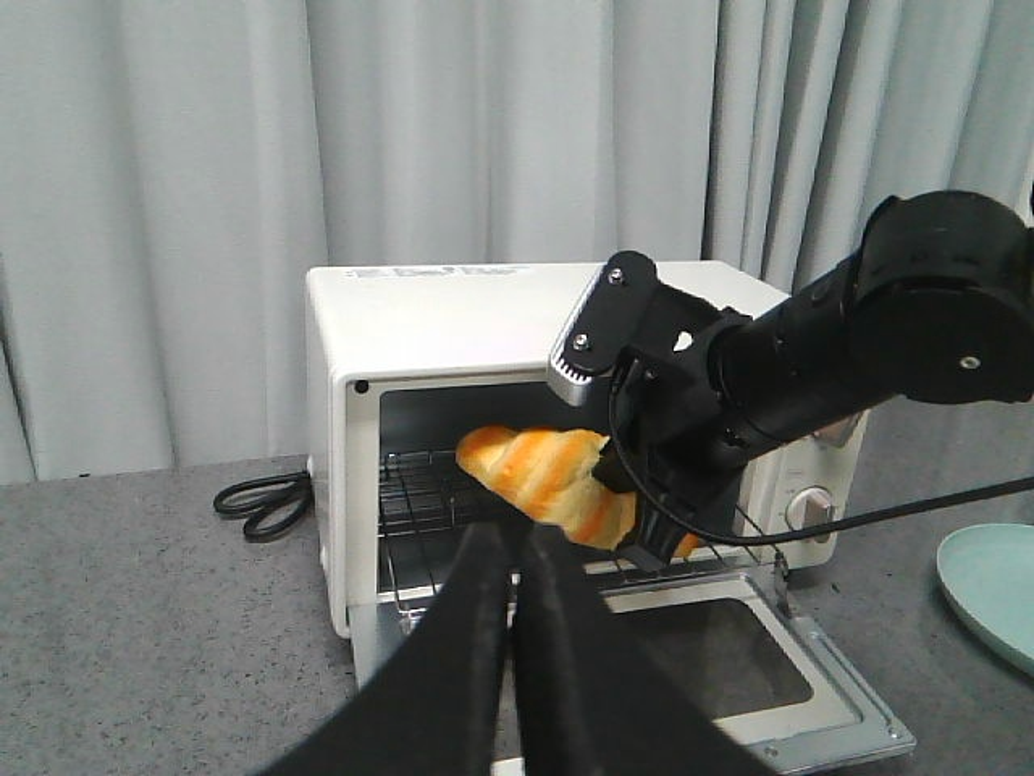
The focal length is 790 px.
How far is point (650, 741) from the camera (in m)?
0.064
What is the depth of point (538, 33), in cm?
67.8
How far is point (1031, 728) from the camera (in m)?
0.482
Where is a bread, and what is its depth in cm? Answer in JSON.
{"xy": [537, 468], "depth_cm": 50.2}
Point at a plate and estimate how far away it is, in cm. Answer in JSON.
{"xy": [986, 561], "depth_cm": 62.1}
